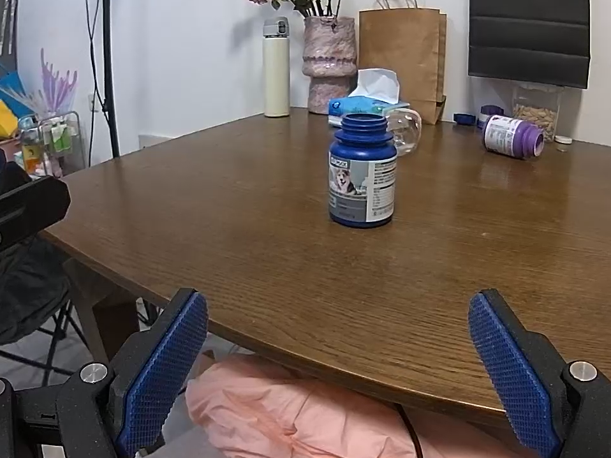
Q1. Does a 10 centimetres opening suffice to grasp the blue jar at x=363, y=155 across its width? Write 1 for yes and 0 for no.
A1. 1

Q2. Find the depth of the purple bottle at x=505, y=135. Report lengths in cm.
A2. Approximately 58.5 centimetres.

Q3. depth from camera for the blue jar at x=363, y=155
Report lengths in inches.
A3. Approximately 13.3 inches.

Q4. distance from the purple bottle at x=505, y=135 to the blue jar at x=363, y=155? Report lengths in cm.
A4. Approximately 35.2 centimetres.

